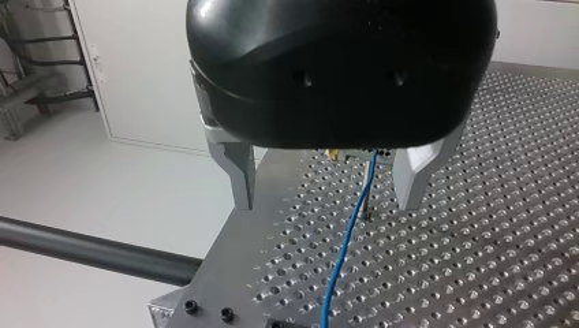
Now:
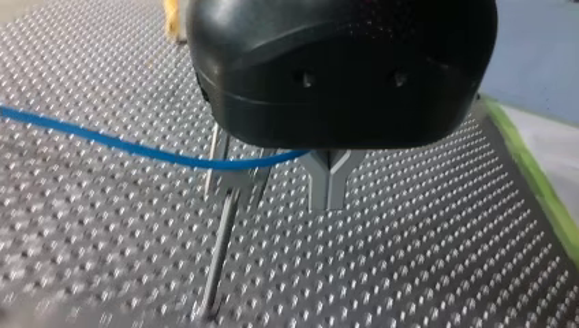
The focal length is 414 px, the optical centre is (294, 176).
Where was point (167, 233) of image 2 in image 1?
out of view
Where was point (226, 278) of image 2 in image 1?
out of view
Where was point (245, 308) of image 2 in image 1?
out of view
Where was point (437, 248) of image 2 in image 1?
out of view
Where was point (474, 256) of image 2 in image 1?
out of view
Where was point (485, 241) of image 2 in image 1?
out of view
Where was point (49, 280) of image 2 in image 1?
out of view
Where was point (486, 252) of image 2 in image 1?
out of view
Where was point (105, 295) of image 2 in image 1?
out of view
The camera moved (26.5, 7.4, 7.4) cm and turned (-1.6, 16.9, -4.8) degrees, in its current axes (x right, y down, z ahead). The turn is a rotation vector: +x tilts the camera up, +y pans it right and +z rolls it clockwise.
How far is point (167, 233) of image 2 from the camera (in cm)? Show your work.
Same point in image 1: out of view, so can't triangulate
Depth by eye: about 33.9 cm
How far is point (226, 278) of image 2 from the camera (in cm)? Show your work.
Same point in image 1: out of view, so can't triangulate
Depth by eye: about 31.9 cm
